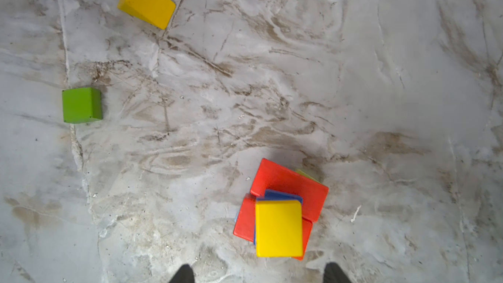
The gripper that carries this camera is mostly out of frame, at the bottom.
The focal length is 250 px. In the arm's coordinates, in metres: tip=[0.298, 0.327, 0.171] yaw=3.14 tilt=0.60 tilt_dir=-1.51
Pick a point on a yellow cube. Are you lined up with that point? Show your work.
Yellow cube: pixel (278, 228)
Going straight down, the gripper lands at: (260, 234)
Gap right in the picture ~ 0.012 m
Gap up in the picture ~ 0.003 m
Picture right, in the arm's axes = (cos(yaw), sin(yaw)) = (cos(3.14), sin(3.14)) = (-1.000, 0.002)
Picture up, in the arm's axes = (-sin(yaw), cos(yaw)) = (-0.002, -1.000)
Move = gap right * picture right + gap up * picture up = 0.012 * (-1.000, 0.002) + 0.003 * (-0.002, -1.000) = (-0.012, -0.003) m
Target = tip + move = (0.298, 0.327) + (-0.012, -0.003) = (0.286, 0.324) m
Length of the move = sqrt((-0.012)**2 + (-0.003)**2) = 0.012 m
Lined up (within 0.02 m)? 0.012 < 0.02, so yes
